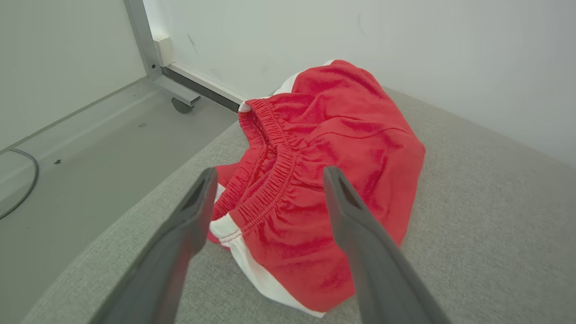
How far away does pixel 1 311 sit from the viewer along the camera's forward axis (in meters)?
0.370

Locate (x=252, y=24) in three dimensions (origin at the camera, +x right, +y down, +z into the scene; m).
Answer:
(-0.079, -0.306, 0.565)

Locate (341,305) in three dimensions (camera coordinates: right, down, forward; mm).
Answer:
(35, 95, 169)

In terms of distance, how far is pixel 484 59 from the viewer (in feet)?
1.367

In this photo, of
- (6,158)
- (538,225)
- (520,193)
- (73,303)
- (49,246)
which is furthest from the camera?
(6,158)

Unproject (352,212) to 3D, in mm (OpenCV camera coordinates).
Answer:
(20, 16, 83)

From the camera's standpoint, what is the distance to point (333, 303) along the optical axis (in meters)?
0.160

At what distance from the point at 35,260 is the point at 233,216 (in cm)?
56.1

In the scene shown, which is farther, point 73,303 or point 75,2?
point 75,2

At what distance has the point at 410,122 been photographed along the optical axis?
0.330 metres

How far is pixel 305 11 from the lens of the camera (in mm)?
502

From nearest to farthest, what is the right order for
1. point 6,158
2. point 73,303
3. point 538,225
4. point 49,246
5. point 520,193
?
point 73,303 → point 538,225 → point 520,193 → point 49,246 → point 6,158

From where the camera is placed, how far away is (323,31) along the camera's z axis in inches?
19.98

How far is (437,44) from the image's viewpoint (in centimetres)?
43.5

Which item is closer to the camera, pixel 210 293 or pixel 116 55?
pixel 210 293

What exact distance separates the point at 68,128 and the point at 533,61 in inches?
39.48

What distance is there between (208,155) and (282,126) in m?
0.082

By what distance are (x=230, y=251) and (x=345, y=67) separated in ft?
0.810

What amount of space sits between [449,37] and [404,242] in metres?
0.377

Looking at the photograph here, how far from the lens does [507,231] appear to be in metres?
0.226

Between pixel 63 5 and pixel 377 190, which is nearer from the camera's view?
pixel 377 190

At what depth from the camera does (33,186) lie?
541 millimetres

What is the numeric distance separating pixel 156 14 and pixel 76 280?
0.737m
